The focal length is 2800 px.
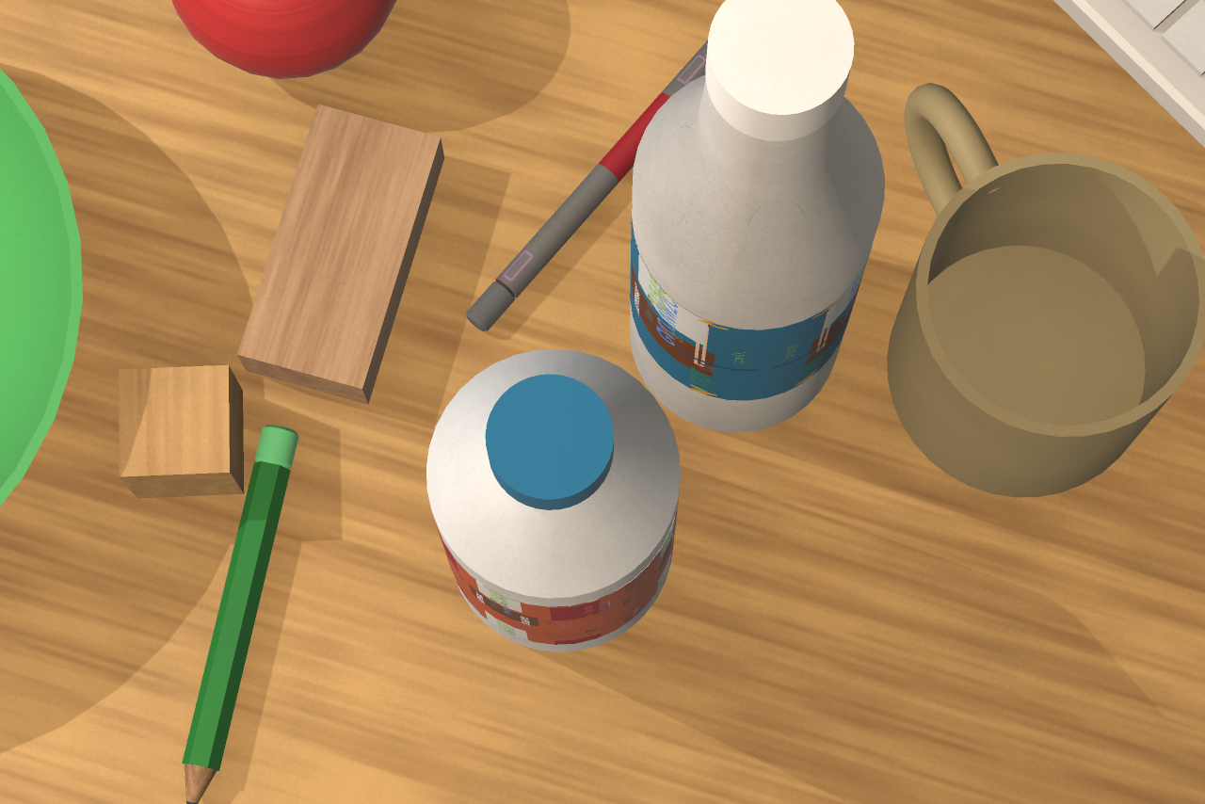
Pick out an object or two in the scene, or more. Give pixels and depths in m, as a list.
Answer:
- pen (575, 208): 0.798 m

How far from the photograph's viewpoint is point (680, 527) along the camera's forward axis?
785 millimetres

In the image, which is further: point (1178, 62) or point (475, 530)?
point (1178, 62)

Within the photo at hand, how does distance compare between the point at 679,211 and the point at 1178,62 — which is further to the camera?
the point at 1178,62

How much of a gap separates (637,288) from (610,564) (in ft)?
0.253

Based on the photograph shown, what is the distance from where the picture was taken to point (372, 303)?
2.562 ft

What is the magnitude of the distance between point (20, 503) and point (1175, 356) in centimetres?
32.2

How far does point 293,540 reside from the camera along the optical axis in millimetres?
785

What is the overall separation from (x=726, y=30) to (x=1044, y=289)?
0.813 ft

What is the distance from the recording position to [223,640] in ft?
2.522

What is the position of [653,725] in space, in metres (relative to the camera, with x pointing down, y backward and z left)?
(0.089, -0.773, -0.014)

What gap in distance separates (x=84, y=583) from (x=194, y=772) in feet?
0.210

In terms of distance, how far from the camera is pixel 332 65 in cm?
78.8

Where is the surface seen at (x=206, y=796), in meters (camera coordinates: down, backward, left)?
(0.108, -0.769, 0.109)

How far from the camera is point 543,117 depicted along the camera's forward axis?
32.01 inches

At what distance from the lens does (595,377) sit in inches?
27.06

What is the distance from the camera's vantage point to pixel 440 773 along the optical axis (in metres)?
0.770

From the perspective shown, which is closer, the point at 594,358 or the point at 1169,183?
the point at 594,358
